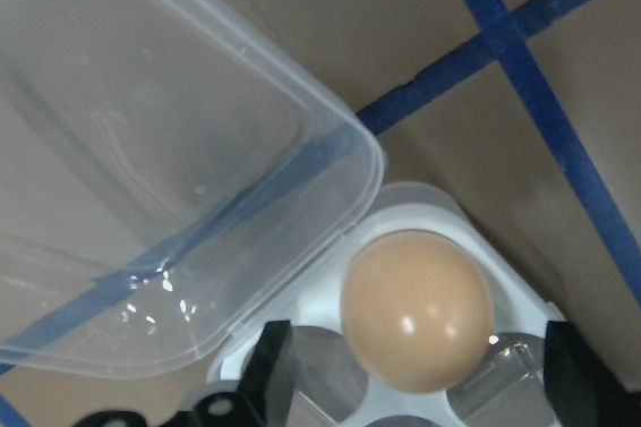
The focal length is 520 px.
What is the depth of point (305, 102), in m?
0.171
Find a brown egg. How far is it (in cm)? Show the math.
Pixel: (416, 309)
Edges: (417, 230), (417, 392)
Size in pixels = 392 - 230 = 162 px
Real size ≈ 4.2 cm
Distance from the camera = focal length * real size / size in pixels = 520 * 4.2 / 162 = 13.5 cm
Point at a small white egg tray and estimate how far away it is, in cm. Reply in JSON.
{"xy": [406, 206], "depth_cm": 14.9}
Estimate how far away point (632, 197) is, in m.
0.179
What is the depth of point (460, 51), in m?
0.167
